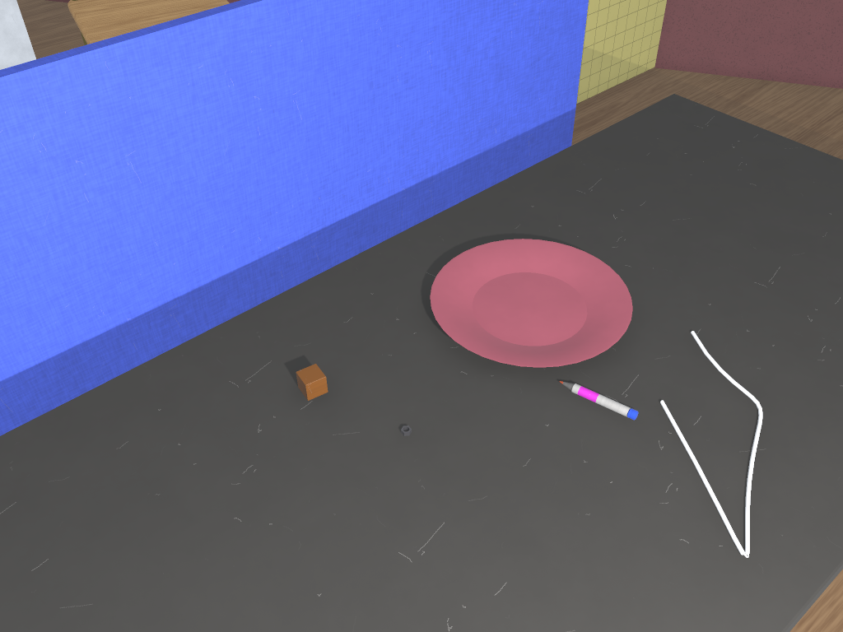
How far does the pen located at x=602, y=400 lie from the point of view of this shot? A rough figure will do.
87 cm
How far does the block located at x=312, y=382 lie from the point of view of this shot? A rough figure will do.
88 cm
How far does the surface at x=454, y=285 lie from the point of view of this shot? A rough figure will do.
102 cm
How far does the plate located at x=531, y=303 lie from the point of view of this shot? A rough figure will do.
101 cm
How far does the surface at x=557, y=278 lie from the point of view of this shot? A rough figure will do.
104 cm
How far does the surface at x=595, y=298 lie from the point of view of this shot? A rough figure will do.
100 cm
